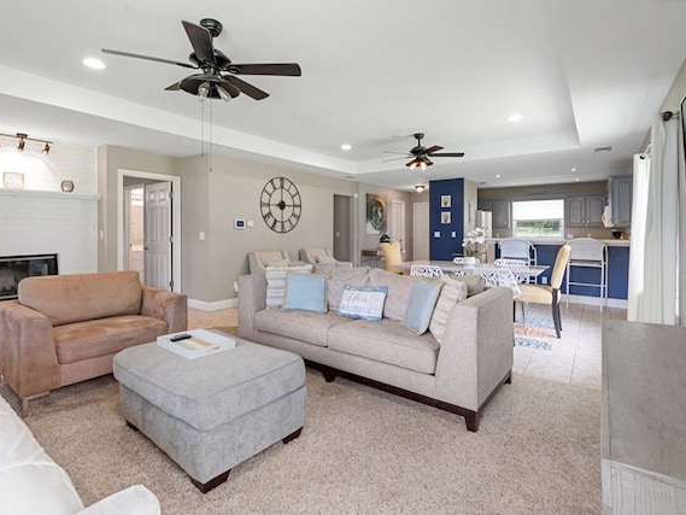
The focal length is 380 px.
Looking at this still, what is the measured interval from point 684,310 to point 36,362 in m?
4.25

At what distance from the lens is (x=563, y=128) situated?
4.88m

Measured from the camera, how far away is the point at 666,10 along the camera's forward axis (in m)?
1.97

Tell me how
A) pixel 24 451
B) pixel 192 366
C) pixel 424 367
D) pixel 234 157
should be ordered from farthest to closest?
pixel 234 157 > pixel 424 367 > pixel 192 366 > pixel 24 451

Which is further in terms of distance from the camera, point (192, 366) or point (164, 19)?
point (164, 19)

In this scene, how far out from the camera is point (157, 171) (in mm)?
5656

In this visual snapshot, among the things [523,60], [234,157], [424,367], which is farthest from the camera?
[234,157]

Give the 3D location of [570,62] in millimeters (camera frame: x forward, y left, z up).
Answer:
(2596, -1561, 1338)

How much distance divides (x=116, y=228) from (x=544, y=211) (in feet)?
30.7

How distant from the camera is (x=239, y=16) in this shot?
245 centimetres

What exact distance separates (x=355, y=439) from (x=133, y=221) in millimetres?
7333

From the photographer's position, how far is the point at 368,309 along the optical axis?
120 inches

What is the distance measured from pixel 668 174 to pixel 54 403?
4.41 metres

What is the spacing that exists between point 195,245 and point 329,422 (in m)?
4.24

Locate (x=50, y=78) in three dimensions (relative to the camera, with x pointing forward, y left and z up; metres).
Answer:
(3.43, 2.68, 1.63)

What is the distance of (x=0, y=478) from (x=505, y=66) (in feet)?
12.3

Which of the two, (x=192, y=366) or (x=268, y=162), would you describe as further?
(x=268, y=162)

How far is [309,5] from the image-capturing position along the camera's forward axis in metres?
2.32

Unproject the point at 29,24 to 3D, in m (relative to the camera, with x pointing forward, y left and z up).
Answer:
(2.54, 2.13, 1.58)

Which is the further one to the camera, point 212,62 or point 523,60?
point 523,60

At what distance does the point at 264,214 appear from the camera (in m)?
6.44

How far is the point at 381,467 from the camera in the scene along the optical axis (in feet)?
6.25

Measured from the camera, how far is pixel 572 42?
2.33m
